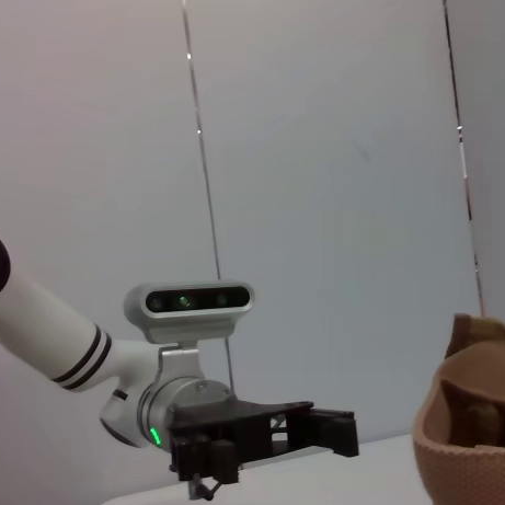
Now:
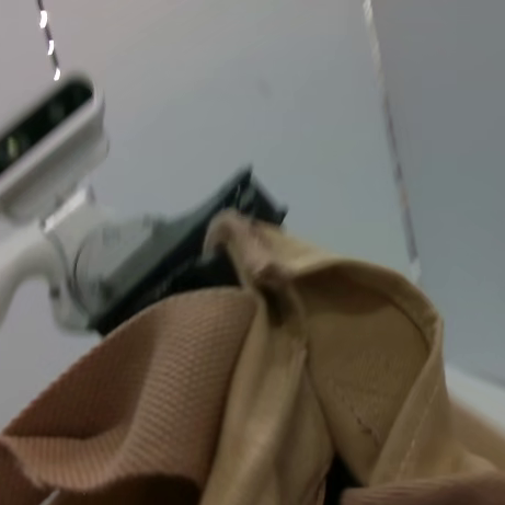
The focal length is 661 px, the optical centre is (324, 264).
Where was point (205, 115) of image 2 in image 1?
[322, 165]
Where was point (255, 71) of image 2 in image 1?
[369, 133]
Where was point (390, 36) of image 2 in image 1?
[491, 114]
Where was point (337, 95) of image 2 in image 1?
[436, 161]
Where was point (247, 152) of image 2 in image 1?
[353, 201]
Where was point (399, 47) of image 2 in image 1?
[498, 123]
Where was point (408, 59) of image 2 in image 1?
out of view
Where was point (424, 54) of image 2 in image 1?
out of view
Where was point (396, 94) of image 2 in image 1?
[490, 164]
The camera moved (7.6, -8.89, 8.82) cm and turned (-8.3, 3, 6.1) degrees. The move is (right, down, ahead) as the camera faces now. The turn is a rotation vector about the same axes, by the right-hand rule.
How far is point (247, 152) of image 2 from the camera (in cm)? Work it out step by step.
Match in image 1: (353, 201)
Lens distortion: small
Without the rotation = (353, 201) rotated by (8.3, -3, -6.1) degrees = (306, 102)
Disparity in x = 306 - 247 = 59 px
Pixels from centre = 306 - 324 = -18 px
Depth = (focal length · move right - pixels from centre · move ahead) / disparity = (661 · 7.6 - (-18) · 8.82) / 59 = (5023.6 - (-158.76)) / 59 = 5182.36 / 59 = 87.8 cm
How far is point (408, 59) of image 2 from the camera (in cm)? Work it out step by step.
Match in image 1: out of view, so can't triangulate
Depth by eye ≈ 83.8 cm
